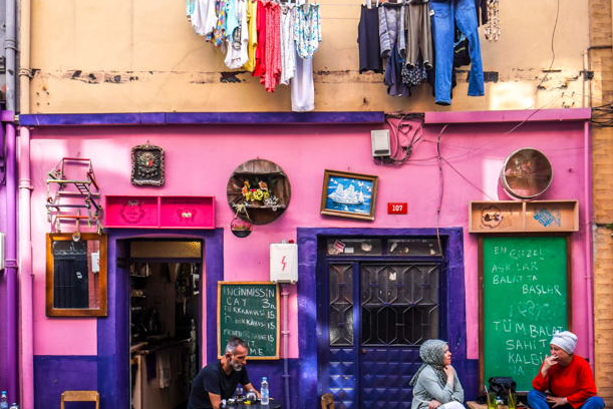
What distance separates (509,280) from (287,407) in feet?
10.3

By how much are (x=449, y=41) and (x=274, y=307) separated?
12.7 ft

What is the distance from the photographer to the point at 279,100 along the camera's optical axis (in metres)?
8.12

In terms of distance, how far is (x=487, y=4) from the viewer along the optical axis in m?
7.82

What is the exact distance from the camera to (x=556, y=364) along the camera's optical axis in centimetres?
734

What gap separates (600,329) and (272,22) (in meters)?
5.42

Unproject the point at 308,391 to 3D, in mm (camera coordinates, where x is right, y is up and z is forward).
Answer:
(20, -2298, 7943)

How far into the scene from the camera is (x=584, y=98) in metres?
8.15

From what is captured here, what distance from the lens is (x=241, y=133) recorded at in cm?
810

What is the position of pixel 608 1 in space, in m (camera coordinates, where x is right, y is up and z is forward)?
(3.77, 2.54, 8.18)

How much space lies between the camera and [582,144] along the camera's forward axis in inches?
321

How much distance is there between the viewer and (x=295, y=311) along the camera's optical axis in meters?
8.00

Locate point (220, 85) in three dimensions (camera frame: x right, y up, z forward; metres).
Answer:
(-1.09, 1.50, 8.10)

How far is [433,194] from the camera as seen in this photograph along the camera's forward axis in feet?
26.6

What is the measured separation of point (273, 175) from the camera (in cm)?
807

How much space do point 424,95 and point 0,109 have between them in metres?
5.28

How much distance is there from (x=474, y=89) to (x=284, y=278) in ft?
10.6

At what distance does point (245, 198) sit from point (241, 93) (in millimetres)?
1344
